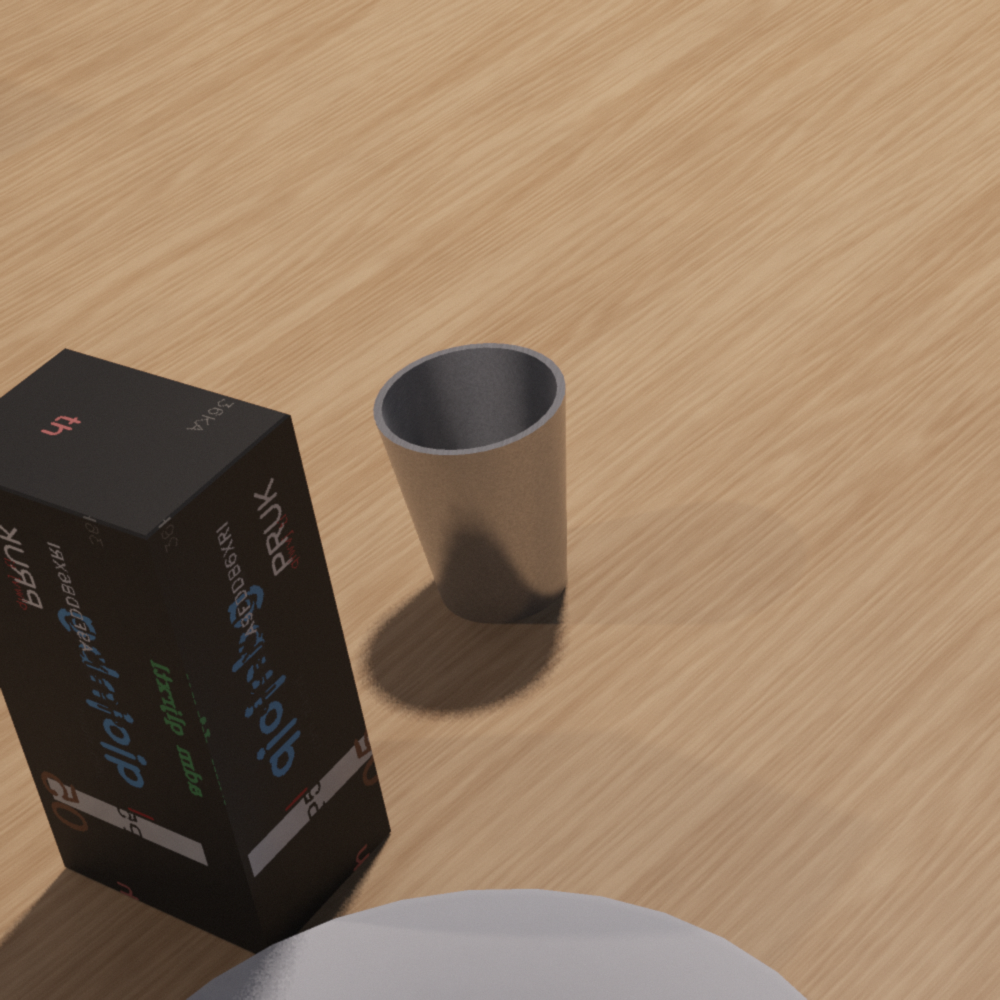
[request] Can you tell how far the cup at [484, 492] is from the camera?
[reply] 0.827 m.
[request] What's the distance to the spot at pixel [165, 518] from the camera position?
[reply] 0.659 m.
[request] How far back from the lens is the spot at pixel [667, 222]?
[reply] 1.085 m.
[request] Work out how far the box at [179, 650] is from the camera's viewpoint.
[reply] 0.677 m.
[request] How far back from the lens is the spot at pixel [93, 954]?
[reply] 0.769 m.
